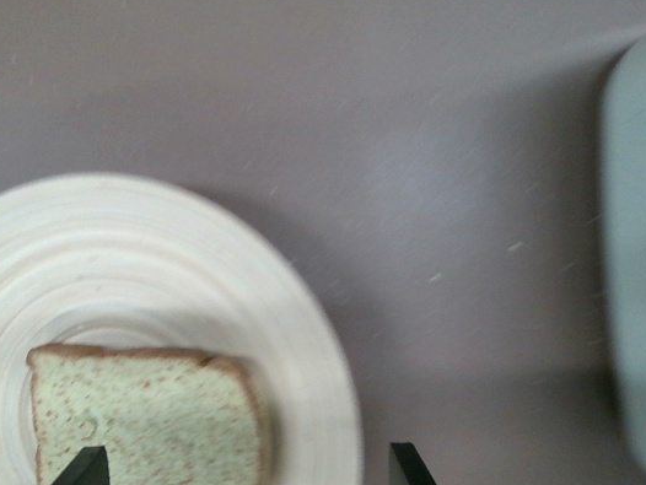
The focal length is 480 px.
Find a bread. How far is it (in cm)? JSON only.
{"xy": [177, 414], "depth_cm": 27.7}
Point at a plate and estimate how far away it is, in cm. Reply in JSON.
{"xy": [90, 259], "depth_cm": 28.3}
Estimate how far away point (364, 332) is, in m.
0.29
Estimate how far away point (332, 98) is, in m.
0.28
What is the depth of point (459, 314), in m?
0.28
